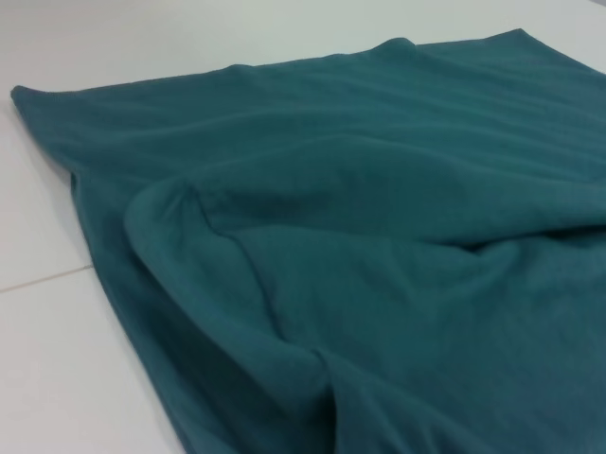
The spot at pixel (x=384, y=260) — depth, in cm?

About 31.6 cm.

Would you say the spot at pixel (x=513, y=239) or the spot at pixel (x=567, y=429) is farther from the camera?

The spot at pixel (x=513, y=239).

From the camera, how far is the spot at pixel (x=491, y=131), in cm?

About 45.4 cm.

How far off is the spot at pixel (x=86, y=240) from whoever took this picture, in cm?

About 31.4 cm.

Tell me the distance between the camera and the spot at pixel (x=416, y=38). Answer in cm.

About 62.4 cm.

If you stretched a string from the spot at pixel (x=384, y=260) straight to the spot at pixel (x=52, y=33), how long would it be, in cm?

About 41.8 cm.

